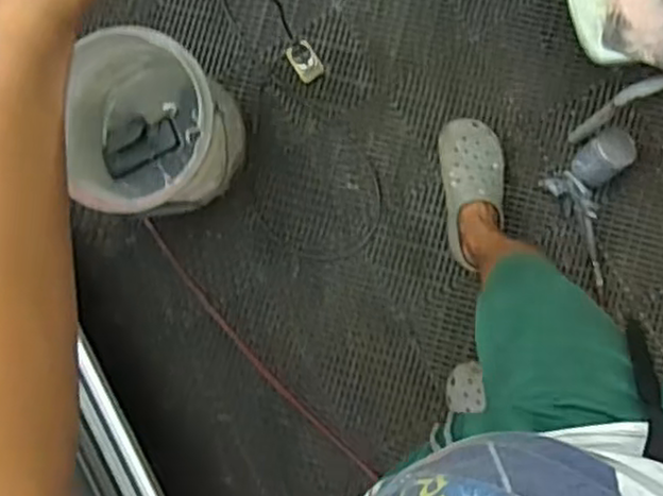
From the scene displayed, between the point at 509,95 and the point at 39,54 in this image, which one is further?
the point at 509,95

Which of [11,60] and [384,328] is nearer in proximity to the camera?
[11,60]

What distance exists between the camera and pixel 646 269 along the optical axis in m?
1.374

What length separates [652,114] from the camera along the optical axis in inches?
53.58

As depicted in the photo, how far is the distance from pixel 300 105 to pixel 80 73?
418 mm

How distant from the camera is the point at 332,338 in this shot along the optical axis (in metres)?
1.491

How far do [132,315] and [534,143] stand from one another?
0.881 meters

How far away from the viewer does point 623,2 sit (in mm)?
960

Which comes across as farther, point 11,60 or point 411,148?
point 411,148

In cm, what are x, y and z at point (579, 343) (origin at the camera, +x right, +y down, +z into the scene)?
(22.9, 8.8, 67.4)

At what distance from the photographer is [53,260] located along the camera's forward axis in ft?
1.152

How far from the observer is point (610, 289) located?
1.389 metres

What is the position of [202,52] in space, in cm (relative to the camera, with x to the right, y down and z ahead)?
(-26.4, -40.5, 152.5)

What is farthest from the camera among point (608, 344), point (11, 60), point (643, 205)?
point (643, 205)

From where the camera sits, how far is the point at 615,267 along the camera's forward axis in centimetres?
138.2

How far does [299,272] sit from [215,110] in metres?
0.413

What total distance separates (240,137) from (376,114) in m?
0.277

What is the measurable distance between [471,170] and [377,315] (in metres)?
0.350

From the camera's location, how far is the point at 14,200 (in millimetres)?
339

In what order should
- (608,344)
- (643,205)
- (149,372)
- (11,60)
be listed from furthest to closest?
1. (149,372)
2. (643,205)
3. (608,344)
4. (11,60)

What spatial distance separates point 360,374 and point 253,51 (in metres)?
0.685

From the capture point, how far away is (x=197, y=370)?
154.7 centimetres

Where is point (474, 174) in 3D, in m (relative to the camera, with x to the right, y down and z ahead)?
(0.262, -0.135, 1.326)
